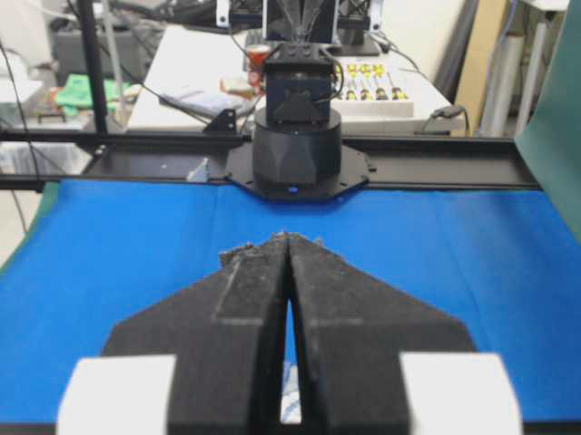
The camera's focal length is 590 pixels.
Operator: Please tell me whether the black frame rail seen at x=436, y=167 or the spot at pixel x=148, y=249 is farther from the camera.
Robot: the black frame rail seen at x=436, y=167
Operator: Looking at this photo, is the spot at pixel x=67, y=198 farther from the camera than the spot at pixel x=516, y=376? True or false?
Robot: true
Operator: Compare the depth of the spot at pixel x=196, y=329 and the spot at pixel x=353, y=91; which is closer to the camera?
Robot: the spot at pixel x=196, y=329
